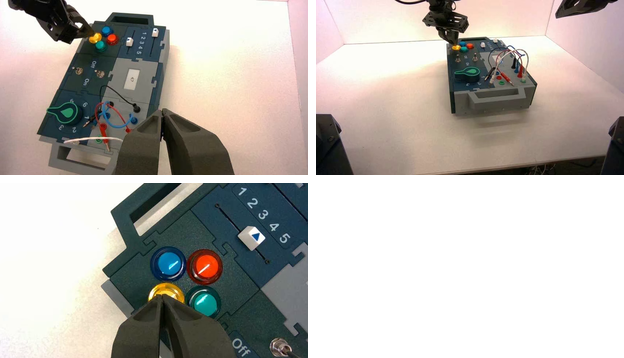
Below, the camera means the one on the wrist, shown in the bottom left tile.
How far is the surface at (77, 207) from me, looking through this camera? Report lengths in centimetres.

24.3

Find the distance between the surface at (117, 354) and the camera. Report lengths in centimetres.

6.9

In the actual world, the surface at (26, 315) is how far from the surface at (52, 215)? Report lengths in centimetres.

14.5

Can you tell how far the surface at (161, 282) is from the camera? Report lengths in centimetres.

15.7

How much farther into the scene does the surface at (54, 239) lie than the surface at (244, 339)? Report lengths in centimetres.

8.4

